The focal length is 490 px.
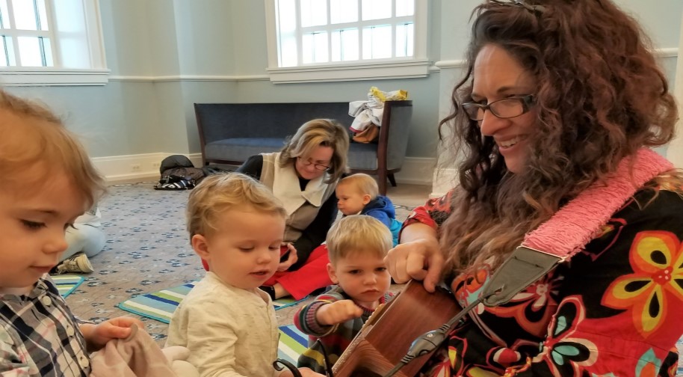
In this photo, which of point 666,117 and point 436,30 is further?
point 436,30

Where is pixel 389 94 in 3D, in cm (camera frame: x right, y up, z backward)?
(41, 79, -419)

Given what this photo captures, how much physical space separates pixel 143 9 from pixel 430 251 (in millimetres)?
4931

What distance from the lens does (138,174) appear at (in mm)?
5219

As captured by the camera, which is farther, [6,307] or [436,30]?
[436,30]

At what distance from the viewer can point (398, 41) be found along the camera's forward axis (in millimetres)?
4582

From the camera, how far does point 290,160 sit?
2268 mm

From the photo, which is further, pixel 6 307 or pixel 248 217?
pixel 248 217

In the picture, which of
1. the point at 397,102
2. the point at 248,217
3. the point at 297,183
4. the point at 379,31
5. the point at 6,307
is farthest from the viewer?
the point at 379,31

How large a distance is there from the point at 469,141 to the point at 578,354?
50 cm

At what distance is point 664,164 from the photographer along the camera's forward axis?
760 mm

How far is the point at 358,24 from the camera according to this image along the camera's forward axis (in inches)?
189

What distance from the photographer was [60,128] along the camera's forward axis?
2.37 ft

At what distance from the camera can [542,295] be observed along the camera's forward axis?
752mm

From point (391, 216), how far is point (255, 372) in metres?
1.34

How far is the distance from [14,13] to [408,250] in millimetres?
4994

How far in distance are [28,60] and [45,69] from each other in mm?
311

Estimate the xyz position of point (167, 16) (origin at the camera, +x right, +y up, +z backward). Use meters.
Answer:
(-1.73, 1.71, -4.91)

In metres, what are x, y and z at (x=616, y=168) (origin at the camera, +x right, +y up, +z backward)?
(0.42, 0.03, -0.75)

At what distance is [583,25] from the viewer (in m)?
0.75

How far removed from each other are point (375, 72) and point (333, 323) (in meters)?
3.73

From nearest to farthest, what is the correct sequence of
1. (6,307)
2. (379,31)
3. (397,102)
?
(6,307) → (397,102) → (379,31)

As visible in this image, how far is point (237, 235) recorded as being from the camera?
1.02 m
